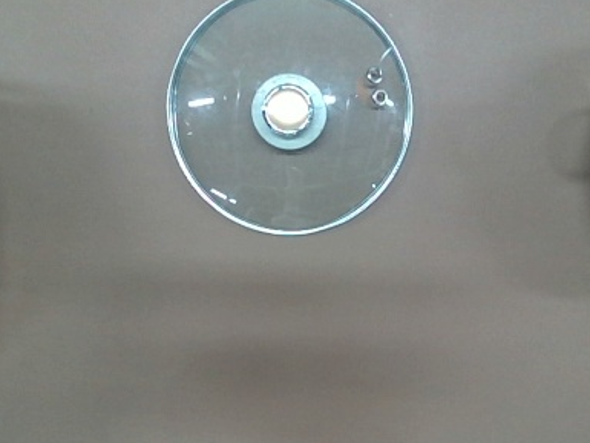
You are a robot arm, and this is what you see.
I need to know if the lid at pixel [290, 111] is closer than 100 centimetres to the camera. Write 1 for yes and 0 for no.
1

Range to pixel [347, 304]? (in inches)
24.2 inches

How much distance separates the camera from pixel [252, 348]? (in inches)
24.5 inches

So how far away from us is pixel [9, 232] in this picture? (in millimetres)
616 millimetres

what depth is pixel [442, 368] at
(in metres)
0.619 metres

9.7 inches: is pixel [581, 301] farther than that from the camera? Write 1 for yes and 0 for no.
1

